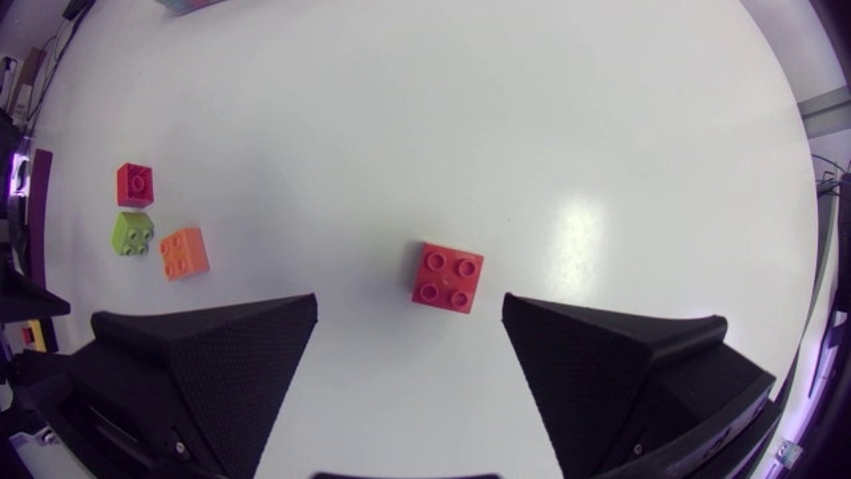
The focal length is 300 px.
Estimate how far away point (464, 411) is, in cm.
16.8
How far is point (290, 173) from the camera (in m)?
0.178
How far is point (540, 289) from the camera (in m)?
0.167
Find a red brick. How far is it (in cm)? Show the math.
Pixel: (447, 277)
Edges: (417, 272), (477, 285)
Apparent size = √((477 − 417)² + (285 − 272)²) = 61 px
Real size ≈ 3.2 cm
Depth = focal length × real size / apparent size = 300 × 3.2 / 61 = 15.7 cm
